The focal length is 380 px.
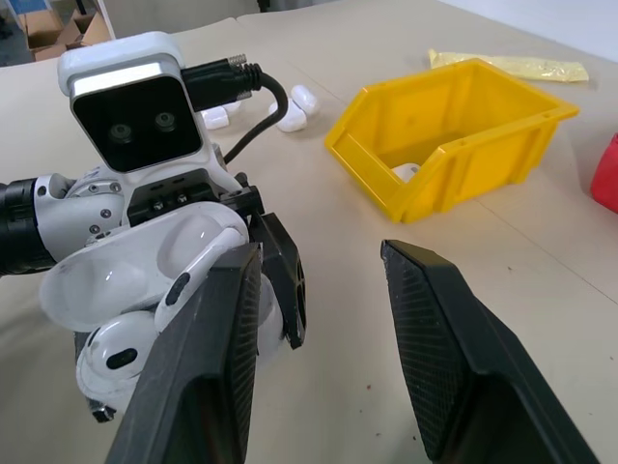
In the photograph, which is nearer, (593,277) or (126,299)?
(126,299)

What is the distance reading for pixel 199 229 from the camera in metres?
0.119

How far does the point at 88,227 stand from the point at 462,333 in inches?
8.80

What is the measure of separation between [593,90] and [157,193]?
57.0 cm

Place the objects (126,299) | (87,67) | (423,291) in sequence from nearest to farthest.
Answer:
(423,291), (126,299), (87,67)

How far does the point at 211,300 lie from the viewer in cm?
6.8

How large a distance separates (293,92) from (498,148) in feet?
0.784

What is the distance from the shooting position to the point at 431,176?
0.278 meters

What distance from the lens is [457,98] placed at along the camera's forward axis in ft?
1.296

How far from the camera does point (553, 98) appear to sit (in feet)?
1.104

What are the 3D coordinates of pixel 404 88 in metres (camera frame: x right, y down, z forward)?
(0.094, -0.135, 0.357)

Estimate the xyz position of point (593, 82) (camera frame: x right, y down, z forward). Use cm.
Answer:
(38.5, -19.9, 50.3)

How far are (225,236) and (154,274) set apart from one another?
2.7cm

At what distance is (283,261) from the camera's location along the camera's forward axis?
14.6 cm

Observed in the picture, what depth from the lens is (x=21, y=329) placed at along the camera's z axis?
0.266 metres

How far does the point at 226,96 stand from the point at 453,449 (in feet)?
0.507

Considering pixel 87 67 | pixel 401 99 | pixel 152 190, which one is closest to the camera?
pixel 87 67

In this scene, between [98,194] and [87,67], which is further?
[98,194]

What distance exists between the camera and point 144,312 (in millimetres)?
112

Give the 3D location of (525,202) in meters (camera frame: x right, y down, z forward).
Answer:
(0.202, -0.026, 0.345)

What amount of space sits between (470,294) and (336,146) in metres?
0.305

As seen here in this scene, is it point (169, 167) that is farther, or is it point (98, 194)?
point (98, 194)

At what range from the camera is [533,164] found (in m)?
0.337
